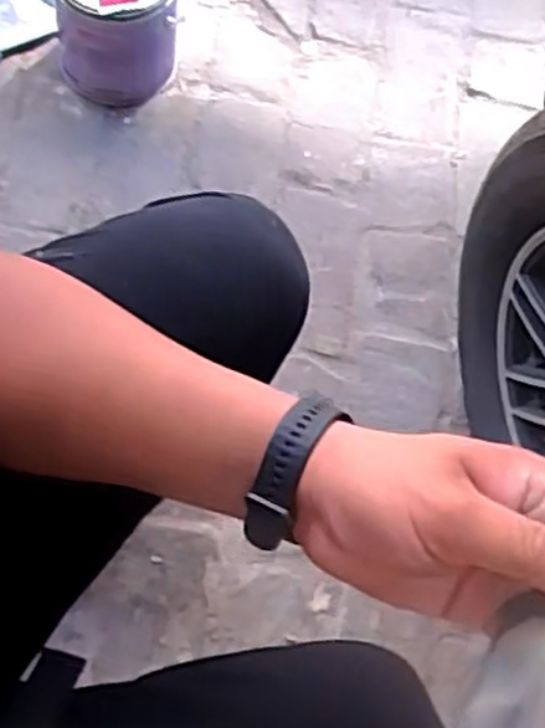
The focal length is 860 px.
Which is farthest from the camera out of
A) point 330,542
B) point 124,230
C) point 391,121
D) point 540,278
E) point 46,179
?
point 391,121

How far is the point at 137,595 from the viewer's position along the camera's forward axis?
920 millimetres

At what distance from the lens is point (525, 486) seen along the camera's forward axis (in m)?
0.360

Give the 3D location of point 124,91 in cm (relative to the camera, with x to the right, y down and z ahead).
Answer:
(-19.6, -36.1, 111.2)

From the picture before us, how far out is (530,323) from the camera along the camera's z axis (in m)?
0.851

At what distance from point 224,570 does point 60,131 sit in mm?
605

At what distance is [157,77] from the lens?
42.85 inches

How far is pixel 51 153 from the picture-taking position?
1101 millimetres

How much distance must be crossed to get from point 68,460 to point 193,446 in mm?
76

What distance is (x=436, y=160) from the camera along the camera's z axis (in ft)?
3.876

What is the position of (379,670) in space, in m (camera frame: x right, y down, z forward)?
(0.067, 0.193, 0.557)

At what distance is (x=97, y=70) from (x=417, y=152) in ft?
1.462

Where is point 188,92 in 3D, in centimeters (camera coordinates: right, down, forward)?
(-11.8, -37.8, 117.2)

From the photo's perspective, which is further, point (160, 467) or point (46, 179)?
point (46, 179)

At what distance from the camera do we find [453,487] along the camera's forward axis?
346 millimetres

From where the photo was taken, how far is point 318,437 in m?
0.392

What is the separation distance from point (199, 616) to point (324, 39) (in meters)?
0.824

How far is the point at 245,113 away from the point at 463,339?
1.454 ft

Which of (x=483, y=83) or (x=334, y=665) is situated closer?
(x=334, y=665)

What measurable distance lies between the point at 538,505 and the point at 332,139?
89.0 cm

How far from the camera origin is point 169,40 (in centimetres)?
105.9

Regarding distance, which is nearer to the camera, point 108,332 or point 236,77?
point 108,332

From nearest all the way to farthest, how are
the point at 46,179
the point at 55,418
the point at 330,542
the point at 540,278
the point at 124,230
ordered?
the point at 330,542
the point at 55,418
the point at 124,230
the point at 540,278
the point at 46,179
